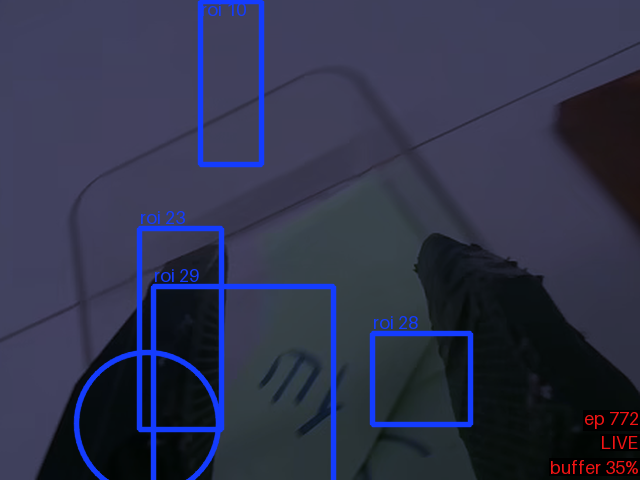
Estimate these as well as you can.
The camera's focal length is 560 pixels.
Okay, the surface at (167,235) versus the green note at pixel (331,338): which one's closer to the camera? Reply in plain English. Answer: Out of the surface at (167,235) and the green note at pixel (331,338), closest to the camera is the green note at pixel (331,338).
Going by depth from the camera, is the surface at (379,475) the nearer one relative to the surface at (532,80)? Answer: Yes.
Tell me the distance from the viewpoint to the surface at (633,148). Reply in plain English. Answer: In this image, the depth of the surface at (633,148) is roughly 177 millimetres.
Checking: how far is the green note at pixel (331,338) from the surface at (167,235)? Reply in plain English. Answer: The segment joining the green note at pixel (331,338) and the surface at (167,235) has a length of 89 millimetres.
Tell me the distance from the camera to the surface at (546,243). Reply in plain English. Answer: The camera is separated from the surface at (546,243) by 180 millimetres.
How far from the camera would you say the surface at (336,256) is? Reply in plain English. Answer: The estimated depth of the surface at (336,256) from the camera is 206 millimetres.
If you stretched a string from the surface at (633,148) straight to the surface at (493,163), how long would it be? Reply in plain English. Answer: The actual distance between the surface at (633,148) and the surface at (493,163) is close to 43 millimetres.
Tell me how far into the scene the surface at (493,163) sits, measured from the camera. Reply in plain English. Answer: The z-distance from the camera to the surface at (493,163) is 202 millimetres.
